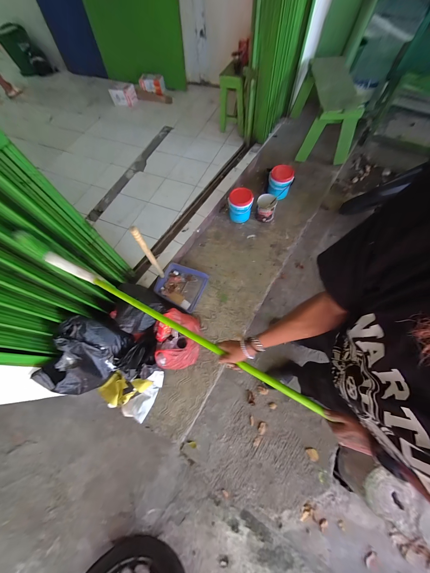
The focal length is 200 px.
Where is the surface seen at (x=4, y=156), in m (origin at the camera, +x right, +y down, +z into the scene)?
(-0.646, -0.399, 0.611)

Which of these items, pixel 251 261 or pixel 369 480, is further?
pixel 251 261

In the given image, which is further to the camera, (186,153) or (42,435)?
(186,153)

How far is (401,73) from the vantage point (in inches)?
64.24

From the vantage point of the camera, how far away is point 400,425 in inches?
9.06

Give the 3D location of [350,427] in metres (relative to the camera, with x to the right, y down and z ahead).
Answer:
(0.315, 0.329, 0.463)

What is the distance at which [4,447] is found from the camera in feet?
3.487

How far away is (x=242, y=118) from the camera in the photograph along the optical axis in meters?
1.872

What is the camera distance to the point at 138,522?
979mm

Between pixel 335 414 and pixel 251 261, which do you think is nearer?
pixel 335 414

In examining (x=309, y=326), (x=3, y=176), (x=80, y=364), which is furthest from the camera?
(x=80, y=364)

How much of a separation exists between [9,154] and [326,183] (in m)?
1.969

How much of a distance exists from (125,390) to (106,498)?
519 mm

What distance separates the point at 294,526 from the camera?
1.010 m

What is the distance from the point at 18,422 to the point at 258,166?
245.2cm

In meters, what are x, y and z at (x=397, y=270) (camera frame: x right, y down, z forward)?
(0.190, -0.017, 0.207)

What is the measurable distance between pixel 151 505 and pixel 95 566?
0.842 ft

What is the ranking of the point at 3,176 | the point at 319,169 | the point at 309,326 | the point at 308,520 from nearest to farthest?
the point at 309,326
the point at 3,176
the point at 308,520
the point at 319,169

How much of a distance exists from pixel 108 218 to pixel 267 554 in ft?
7.307

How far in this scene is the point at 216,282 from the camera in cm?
143.1

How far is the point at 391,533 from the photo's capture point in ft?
3.275

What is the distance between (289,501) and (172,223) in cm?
183.7

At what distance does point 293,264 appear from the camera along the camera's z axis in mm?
1474
